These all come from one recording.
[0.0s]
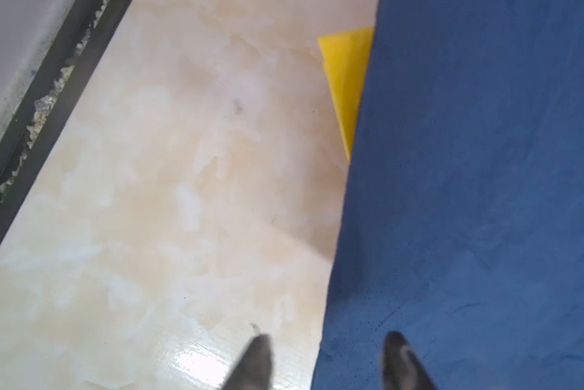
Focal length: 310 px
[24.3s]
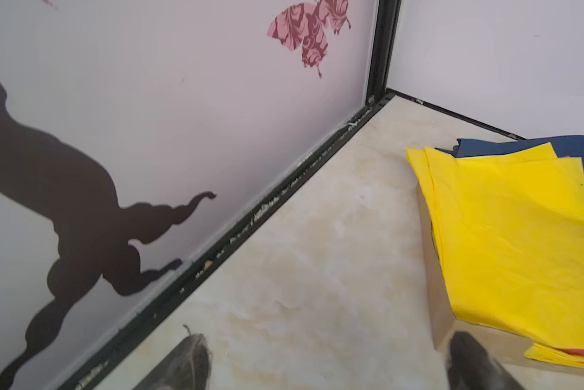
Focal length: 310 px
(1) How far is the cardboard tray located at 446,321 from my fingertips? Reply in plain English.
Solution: The gap between the jaw tips and the cardboard tray located at 446,321 is about 20.7 centimetres.
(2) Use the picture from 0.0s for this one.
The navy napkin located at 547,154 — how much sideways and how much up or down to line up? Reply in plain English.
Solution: Before approaching the navy napkin located at 547,154, the arm must first move 9.6 centimetres right and 3.7 centimetres up.
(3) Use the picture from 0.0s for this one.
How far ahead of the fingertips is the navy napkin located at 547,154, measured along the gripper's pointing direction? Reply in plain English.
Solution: The along-axis distance from the fingertips to the navy napkin located at 547,154 works out to 5.9 centimetres.
